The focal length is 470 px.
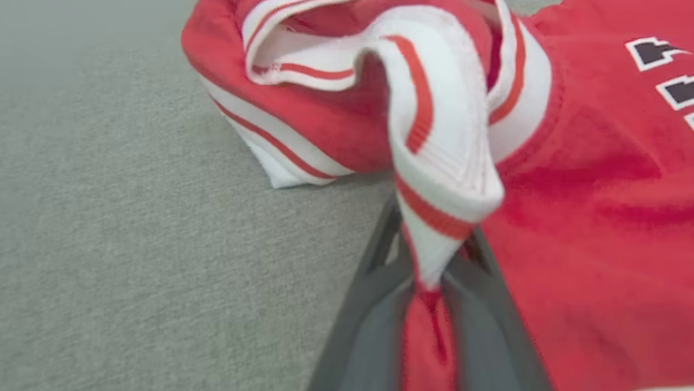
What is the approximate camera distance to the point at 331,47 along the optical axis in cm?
17.2

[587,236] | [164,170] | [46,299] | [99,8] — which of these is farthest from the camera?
[99,8]

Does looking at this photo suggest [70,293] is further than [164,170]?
No

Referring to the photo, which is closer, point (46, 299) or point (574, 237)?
point (574, 237)

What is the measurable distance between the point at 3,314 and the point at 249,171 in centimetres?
10.1

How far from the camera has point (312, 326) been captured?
16.7 centimetres

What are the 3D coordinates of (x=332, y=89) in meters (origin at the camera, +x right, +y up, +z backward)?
(-0.005, 0.037, -0.164)

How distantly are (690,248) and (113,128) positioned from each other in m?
0.265

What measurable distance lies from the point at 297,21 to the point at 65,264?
131 mm

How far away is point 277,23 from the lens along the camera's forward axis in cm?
16.9

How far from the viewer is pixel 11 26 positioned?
61.9 cm

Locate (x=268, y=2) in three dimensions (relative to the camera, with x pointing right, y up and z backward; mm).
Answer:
(-28, 71, -175)

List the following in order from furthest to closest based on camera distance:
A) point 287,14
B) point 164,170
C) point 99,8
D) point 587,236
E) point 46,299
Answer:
point 99,8
point 164,170
point 46,299
point 287,14
point 587,236

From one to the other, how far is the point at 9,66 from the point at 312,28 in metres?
0.271

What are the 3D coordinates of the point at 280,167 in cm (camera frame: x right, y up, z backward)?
(-2.6, 1.1, -20.2)

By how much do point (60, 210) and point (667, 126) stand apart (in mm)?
249

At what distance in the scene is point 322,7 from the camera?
0.540 ft

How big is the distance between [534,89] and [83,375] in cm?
17.2

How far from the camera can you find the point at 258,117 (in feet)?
0.619

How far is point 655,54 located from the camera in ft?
0.521

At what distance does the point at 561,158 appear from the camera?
14.7cm

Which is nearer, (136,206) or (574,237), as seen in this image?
(574,237)

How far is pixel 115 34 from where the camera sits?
13.99 inches
